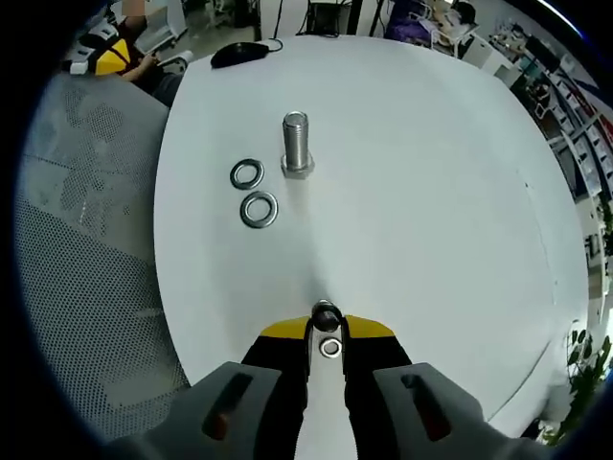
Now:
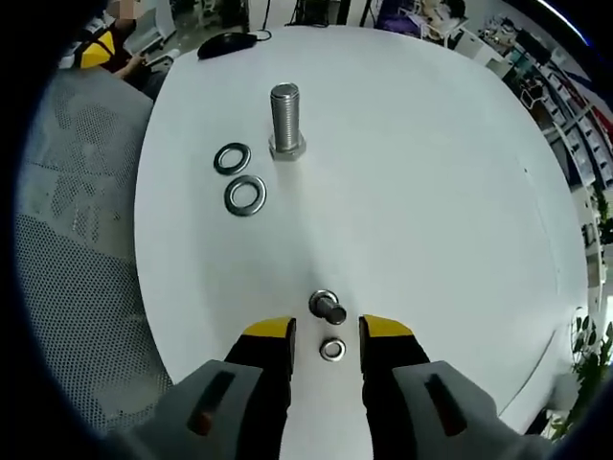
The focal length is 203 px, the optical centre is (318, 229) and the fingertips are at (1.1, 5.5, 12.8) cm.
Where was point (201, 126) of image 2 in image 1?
[216, 139]
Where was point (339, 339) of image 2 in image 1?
[336, 338]
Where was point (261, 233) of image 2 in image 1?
[272, 245]
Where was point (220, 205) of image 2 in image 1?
[236, 217]
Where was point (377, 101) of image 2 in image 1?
[384, 116]
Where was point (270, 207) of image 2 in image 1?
[281, 221]
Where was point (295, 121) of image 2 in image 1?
[305, 145]
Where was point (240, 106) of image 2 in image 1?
[253, 121]
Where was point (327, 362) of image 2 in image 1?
[325, 359]
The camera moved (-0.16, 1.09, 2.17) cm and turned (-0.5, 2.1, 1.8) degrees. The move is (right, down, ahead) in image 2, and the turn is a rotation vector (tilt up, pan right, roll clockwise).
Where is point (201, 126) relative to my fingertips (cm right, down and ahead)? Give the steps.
Same point in image 1: (216, 139)
Lens distortion: too large to triangulate
Estimated depth ≈ 18.2 cm
Right of the camera ≈ -13.4 cm
Down from the camera ≈ -11.7 cm
Offset = (right, down, depth) - fingertips = (-13.4, -11.7, 18.2) - (1.1, 5.5, 12.8) = (-14.5, -17.2, 5.4) cm
Would the fingertips close on that exact spot? no
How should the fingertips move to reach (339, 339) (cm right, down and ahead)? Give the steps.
Same point in image 1: (336, 338)
Lens distortion: too large to triangulate
Estimated depth ≈ 13.9 cm
Right of the camera ≈ 1.6 cm
Down from the camera ≈ 8.5 cm
Offset = (right, down, depth) - fingertips = (1.6, 8.5, 13.9) - (1.1, 5.5, 12.8) = (0.5, 3.0, 1.1) cm
Would the fingertips close on that exact spot? no
